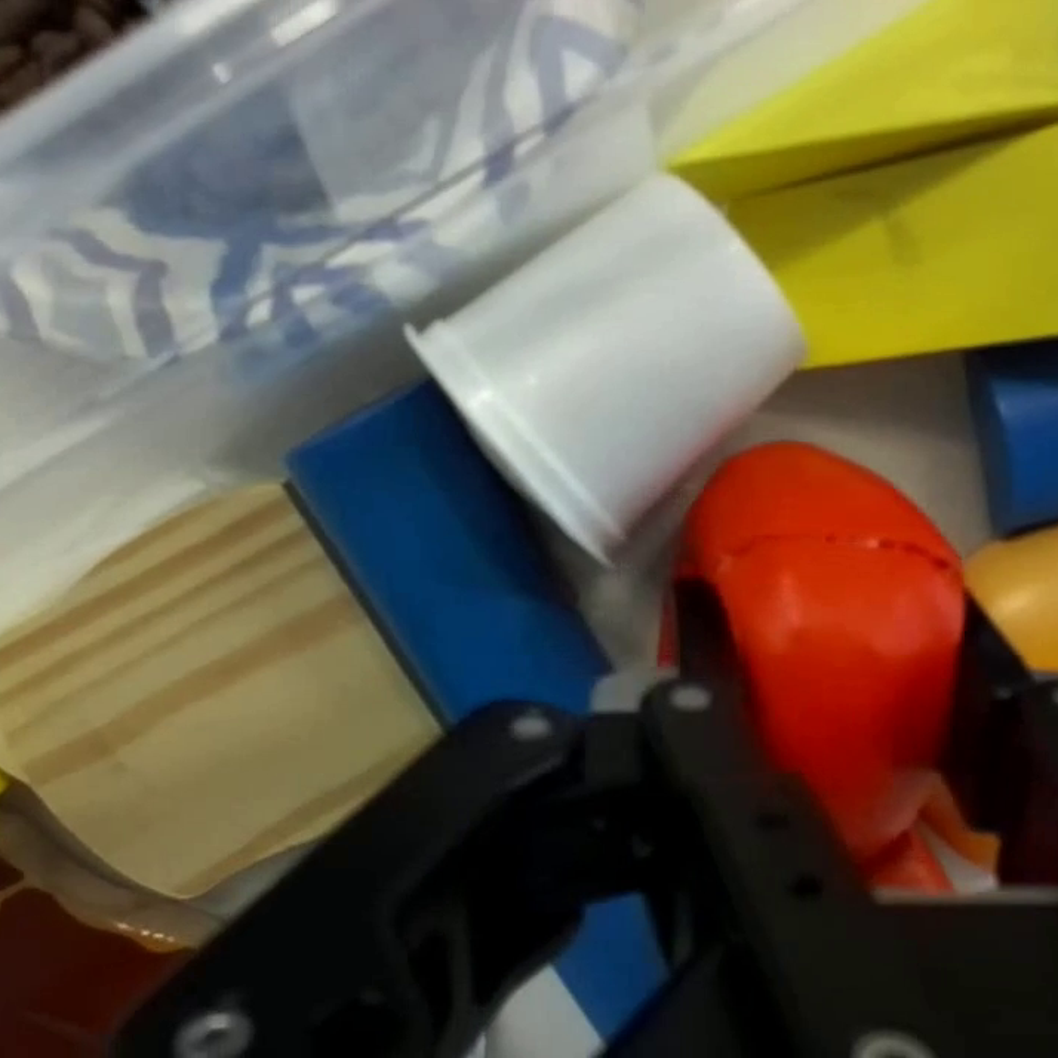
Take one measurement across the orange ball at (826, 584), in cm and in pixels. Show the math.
Actual size ≈ 5.8 cm
Edge pixels: (755, 448), (933, 788)
Size in the image = sqrt((933 - 755)^2 + (788 - 448)^2) = 384 px
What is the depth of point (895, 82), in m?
0.15
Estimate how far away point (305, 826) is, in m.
0.20
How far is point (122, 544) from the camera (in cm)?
19.4
